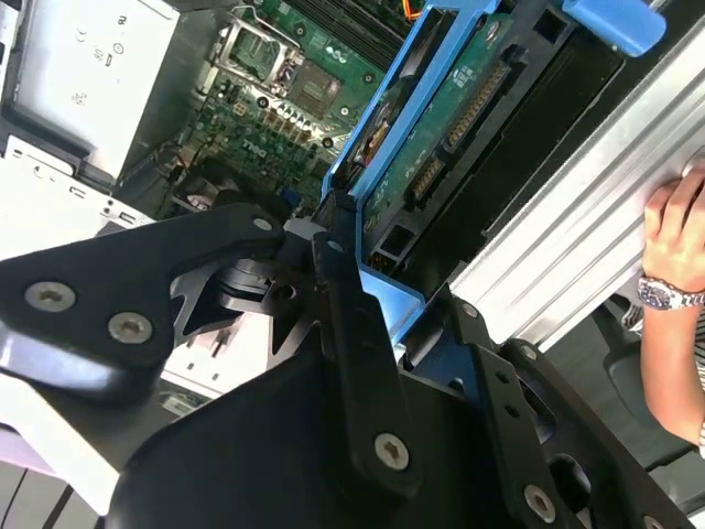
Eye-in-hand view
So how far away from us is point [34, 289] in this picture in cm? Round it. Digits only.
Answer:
7
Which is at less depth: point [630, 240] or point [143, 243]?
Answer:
point [143, 243]
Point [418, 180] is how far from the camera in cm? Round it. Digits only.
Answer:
12
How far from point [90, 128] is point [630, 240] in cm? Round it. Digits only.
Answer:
57
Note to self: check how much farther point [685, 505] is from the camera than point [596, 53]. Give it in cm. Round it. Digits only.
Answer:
196
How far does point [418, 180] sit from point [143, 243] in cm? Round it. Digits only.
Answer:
7
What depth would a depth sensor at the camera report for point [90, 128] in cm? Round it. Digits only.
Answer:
30
